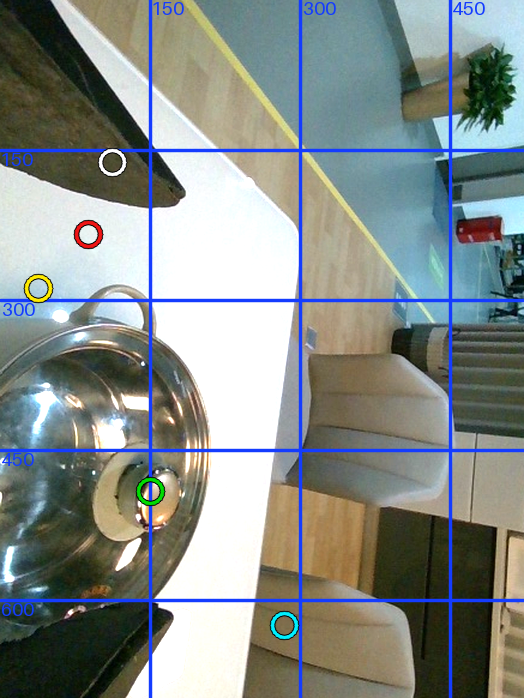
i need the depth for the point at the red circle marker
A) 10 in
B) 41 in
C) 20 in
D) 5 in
C)
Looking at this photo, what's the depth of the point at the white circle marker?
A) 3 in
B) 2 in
A)
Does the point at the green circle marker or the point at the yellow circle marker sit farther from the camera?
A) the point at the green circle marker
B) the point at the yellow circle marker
B)
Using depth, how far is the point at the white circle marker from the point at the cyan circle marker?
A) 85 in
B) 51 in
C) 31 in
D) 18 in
B)
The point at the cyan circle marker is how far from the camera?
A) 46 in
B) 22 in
A)
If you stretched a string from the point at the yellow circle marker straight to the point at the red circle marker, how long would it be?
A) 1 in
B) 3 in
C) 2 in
B)
